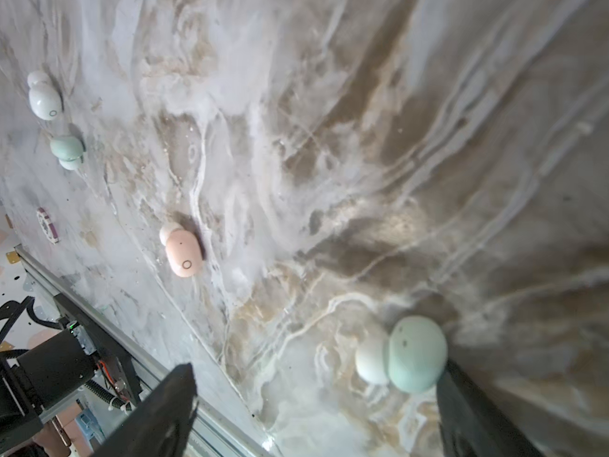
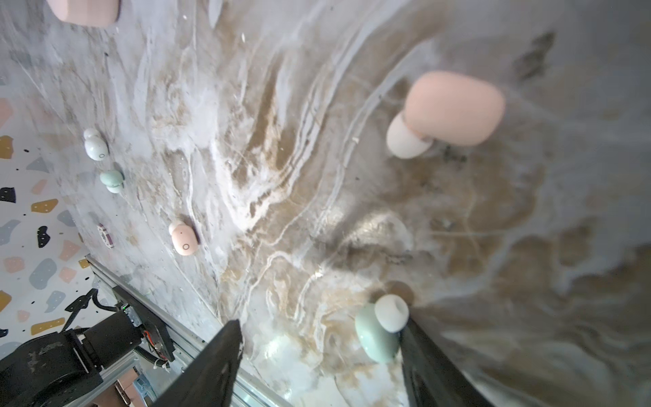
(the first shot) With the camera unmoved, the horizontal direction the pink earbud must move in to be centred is right.
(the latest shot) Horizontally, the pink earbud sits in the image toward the right.
